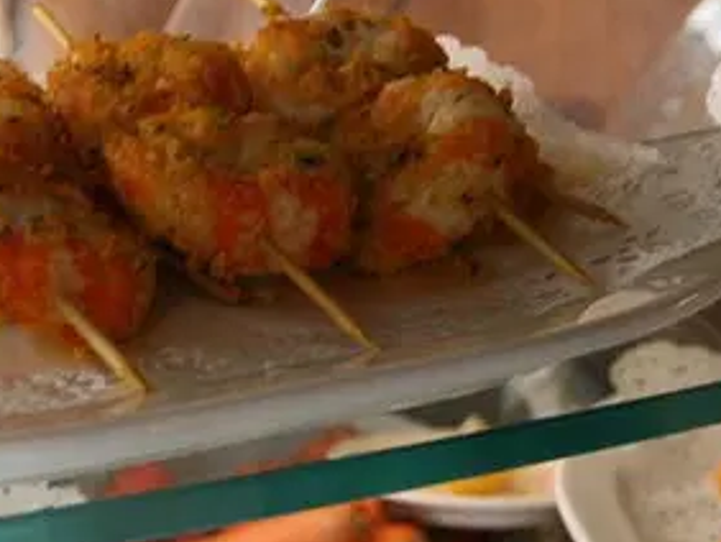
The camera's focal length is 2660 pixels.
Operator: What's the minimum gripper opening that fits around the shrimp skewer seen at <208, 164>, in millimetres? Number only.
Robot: 40
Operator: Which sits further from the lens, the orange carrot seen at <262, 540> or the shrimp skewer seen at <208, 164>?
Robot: orange carrot
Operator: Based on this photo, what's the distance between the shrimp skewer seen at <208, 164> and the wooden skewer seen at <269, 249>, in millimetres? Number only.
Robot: 28
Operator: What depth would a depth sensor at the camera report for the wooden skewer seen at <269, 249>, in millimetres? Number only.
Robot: 689
